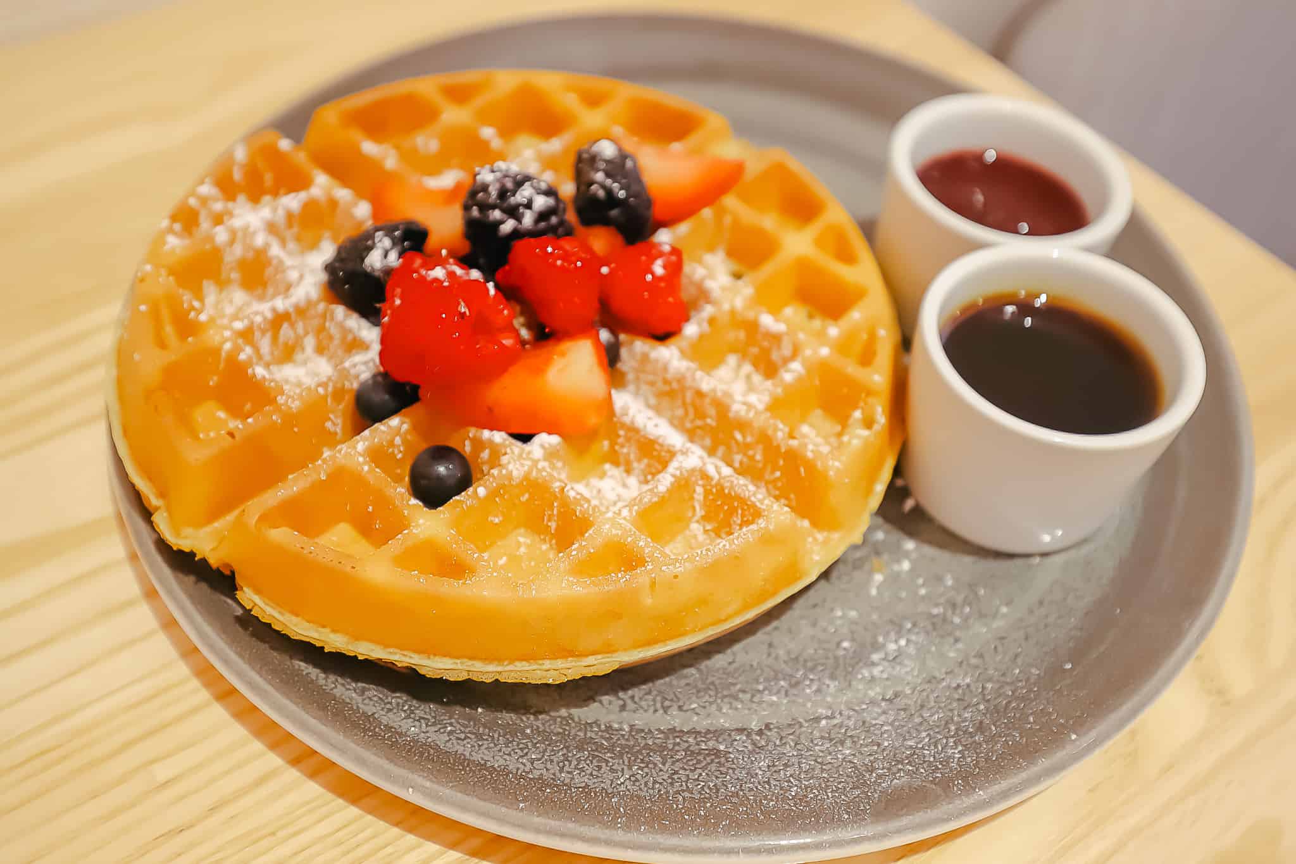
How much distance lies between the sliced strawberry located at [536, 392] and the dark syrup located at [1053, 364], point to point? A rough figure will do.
approximately 0.12 metres

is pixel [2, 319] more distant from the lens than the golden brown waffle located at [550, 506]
yep

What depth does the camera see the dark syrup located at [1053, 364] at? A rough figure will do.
approximately 0.31 metres

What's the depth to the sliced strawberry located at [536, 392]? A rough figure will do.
approximately 0.29 metres

